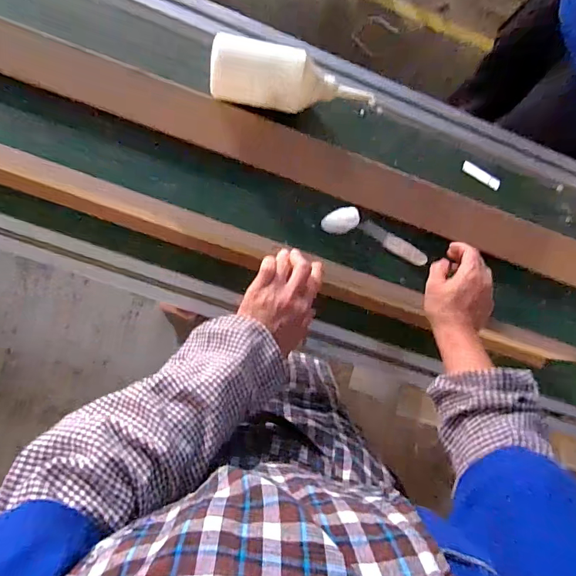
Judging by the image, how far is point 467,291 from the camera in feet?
1.528

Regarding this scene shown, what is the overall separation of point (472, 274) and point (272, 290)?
0.243 m

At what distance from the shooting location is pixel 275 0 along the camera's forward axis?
5.022ft

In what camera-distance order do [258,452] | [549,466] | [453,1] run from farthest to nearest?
[453,1], [258,452], [549,466]

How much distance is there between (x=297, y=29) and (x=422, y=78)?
528 millimetres

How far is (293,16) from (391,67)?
43.4 cm

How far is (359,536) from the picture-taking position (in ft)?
0.714

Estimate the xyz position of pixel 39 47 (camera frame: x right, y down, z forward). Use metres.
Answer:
(-0.322, -0.311, 0.508)

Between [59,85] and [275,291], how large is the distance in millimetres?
428

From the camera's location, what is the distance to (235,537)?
0.202 metres

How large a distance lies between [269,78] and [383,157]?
0.258 m

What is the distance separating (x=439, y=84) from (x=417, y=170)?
1.052 m

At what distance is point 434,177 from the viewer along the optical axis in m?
0.679

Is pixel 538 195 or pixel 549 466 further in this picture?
pixel 538 195

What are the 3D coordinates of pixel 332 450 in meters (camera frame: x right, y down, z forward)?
(0.048, 0.176, 0.435)

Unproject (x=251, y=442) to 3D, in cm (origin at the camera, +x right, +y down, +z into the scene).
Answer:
(-3.8, 15.7, 40.9)

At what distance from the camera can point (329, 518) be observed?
0.233 metres

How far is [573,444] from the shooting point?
2.253ft

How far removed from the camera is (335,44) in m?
1.537

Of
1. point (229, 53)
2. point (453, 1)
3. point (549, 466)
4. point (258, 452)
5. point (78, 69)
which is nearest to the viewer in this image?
point (549, 466)

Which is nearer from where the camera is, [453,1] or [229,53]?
[229,53]

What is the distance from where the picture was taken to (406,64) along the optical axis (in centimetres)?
149.8
